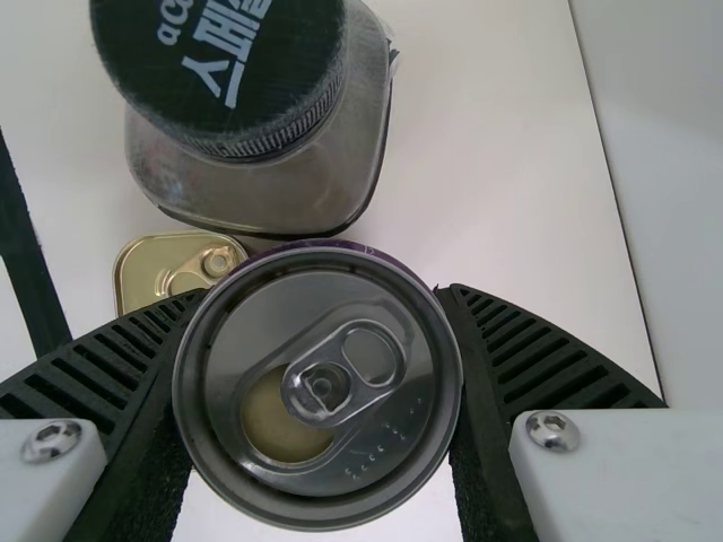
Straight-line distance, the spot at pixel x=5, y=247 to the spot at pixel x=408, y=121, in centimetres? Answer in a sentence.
A string stretched from the spot at pixel x=5, y=247 to the spot at pixel x=408, y=121 would measure 21.4 centimetres.
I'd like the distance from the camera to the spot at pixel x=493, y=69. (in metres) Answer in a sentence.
From where the picture was taken, the spot at pixel x=493, y=69 is about 0.237 metres away.
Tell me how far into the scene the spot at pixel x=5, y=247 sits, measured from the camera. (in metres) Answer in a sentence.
Seen from the camera, the spot at pixel x=5, y=247 lies at a depth of 0.220 metres.
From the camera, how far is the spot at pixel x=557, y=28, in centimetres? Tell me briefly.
The spot at pixel x=557, y=28 sits 23.8 centimetres from the camera.
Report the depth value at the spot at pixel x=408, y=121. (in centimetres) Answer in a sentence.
Looking through the camera, the spot at pixel x=408, y=121 is about 23.4 centimetres away.
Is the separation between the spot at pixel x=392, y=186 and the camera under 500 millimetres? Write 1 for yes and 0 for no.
1
